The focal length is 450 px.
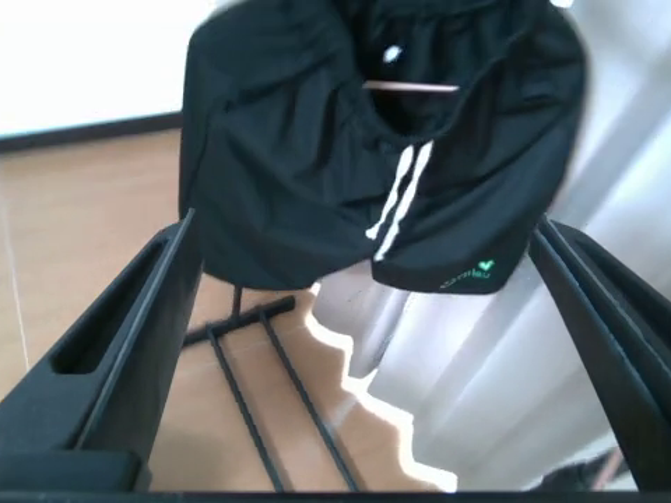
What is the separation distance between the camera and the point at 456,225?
0.564 metres

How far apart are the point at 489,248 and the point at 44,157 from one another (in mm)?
1808

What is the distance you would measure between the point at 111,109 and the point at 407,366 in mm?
1517

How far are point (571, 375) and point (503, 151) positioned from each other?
18.40 inches

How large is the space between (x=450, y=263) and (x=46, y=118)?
1.725 m

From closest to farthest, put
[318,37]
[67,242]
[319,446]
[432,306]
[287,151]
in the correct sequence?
[318,37]
[287,151]
[432,306]
[319,446]
[67,242]

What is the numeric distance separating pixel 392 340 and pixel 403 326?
0.235ft

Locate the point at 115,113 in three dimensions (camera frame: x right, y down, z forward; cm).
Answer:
(-88.4, -55.4, 179.7)

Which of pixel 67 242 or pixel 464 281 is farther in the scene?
pixel 67 242

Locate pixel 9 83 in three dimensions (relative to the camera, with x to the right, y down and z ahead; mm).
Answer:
(-1128, -583, 1539)

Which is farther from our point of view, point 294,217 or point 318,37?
point 294,217

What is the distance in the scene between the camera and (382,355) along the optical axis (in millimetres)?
1172

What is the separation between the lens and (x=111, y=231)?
1.564 m

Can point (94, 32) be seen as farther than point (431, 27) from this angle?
Yes

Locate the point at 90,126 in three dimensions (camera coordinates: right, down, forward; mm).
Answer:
(-979, -500, 1784)

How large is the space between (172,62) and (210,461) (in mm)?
1461

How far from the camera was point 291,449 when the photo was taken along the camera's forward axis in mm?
1178

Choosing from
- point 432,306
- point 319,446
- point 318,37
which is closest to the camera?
point 318,37

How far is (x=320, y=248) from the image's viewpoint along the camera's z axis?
24.26 inches

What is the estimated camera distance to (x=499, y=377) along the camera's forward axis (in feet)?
2.733

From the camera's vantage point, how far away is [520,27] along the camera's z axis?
0.416 metres

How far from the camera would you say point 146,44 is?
166.2 cm

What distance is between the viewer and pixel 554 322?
27.47 inches
